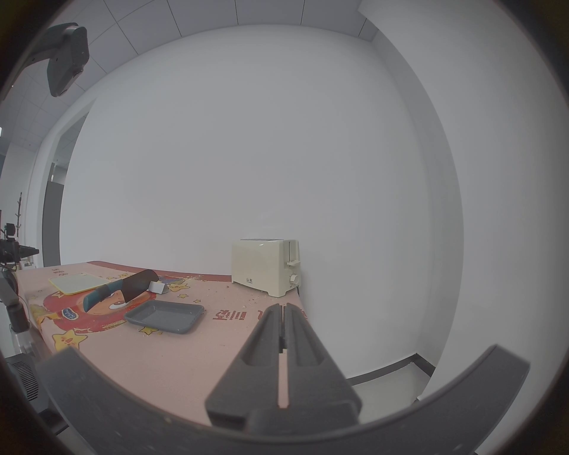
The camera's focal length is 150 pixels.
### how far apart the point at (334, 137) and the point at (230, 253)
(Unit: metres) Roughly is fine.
0.75

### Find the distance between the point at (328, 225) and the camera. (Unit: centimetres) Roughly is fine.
67

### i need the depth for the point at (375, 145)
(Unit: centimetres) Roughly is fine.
71

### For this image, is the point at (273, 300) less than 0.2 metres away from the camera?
nope

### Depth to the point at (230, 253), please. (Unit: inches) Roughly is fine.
25

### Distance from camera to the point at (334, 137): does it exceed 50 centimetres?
yep

